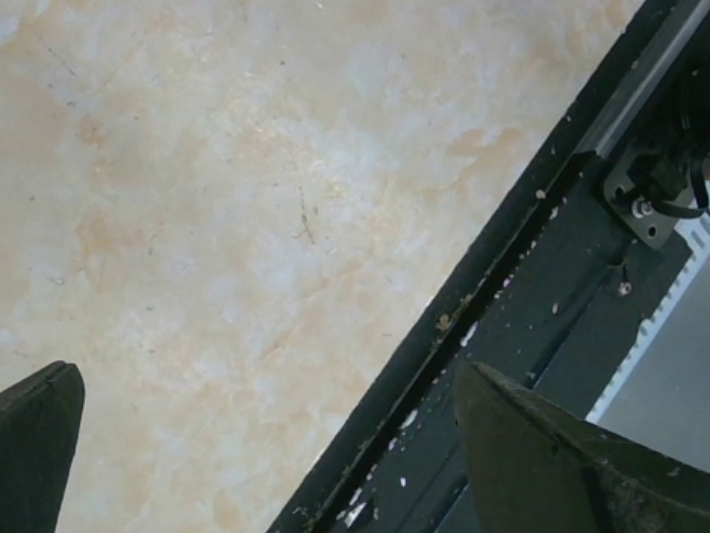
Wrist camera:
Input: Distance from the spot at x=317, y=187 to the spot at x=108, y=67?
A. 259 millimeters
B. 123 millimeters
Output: B.
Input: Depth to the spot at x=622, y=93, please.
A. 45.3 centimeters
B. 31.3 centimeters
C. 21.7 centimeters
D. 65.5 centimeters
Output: A.
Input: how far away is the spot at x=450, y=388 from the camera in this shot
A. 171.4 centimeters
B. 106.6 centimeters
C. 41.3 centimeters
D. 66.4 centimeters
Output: C.
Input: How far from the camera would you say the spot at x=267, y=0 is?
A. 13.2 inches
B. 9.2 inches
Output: A.
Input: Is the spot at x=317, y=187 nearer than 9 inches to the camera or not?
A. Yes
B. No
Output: B.
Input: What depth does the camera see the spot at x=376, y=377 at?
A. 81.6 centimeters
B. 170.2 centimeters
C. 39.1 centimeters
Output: C.
